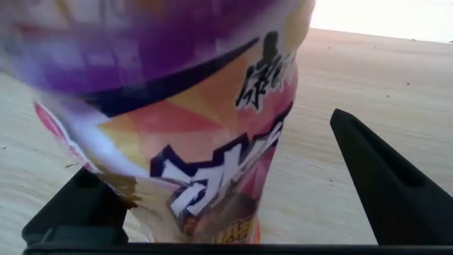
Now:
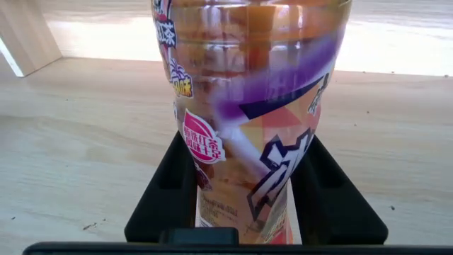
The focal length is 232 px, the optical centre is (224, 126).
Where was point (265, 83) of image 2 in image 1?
moved
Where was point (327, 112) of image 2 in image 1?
[356, 79]
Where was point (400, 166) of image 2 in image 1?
[437, 147]
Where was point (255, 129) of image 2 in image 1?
moved
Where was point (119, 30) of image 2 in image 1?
out of view
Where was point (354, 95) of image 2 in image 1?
[394, 63]
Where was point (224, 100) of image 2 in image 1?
moved
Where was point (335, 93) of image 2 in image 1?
[371, 59]
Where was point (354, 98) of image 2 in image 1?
[394, 66]
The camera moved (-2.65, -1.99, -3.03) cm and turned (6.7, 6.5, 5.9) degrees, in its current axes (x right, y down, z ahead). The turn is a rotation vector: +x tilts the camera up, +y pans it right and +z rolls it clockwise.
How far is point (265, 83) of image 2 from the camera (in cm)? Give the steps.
Same point in image 1: it moved, so can't triangulate
Depth by eye ≈ 6.2 cm
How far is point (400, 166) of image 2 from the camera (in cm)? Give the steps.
Same point in image 1: (437, 147)
Lens distortion: small
Without the rotation = (437, 147) rotated by (-6.7, -6.5, -5.9) degrees = (397, 152)
Disparity in y = 152 - 166 = -14 px
Pixels from centre = 152 - 126 = 26 px
Depth = (focal length * move down - pixels from centre * move ahead) / disparity = (232 * (-1.99) - 26 * (-3.03)) / (-14) = (-461.68 - (-78.78)) / (-14) = -382.9 / (-14) = 27.3 cm
